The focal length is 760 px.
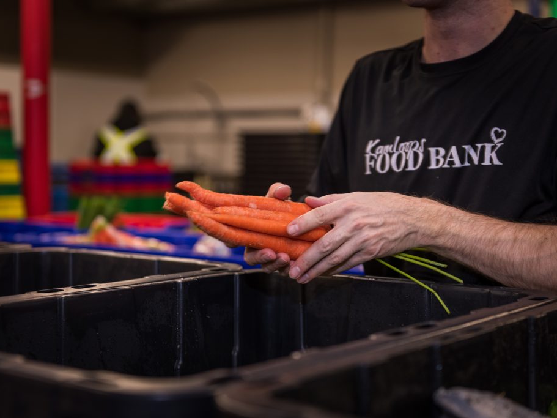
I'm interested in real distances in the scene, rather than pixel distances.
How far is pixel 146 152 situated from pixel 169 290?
7697 mm

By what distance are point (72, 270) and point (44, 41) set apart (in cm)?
413

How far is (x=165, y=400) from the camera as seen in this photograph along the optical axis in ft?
2.22

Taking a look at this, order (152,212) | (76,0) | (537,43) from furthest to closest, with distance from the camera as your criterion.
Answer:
(76,0) > (152,212) > (537,43)

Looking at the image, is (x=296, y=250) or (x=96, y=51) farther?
(x=96, y=51)

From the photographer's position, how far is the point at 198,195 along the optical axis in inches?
58.4

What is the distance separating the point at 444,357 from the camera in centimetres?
89

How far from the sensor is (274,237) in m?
1.42

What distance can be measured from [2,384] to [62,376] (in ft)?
0.26

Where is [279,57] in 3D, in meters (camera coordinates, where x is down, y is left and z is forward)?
(-1.97, -0.01, 9.92)

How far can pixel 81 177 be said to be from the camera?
6.46 metres

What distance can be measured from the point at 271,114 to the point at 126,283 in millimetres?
8746

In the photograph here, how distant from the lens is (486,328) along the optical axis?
38.3 inches

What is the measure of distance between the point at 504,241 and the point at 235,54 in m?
9.21

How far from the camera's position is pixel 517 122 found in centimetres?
165

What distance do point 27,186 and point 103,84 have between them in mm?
5370

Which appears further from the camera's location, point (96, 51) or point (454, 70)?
point (96, 51)

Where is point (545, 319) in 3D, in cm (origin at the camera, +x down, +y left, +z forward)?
(16, -38, 109)

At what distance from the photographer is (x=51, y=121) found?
9.85m

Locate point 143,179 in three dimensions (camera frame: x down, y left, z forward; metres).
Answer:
(-0.26, 1.16, 6.60)

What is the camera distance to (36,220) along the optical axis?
408 cm

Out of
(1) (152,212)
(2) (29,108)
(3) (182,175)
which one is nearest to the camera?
(2) (29,108)
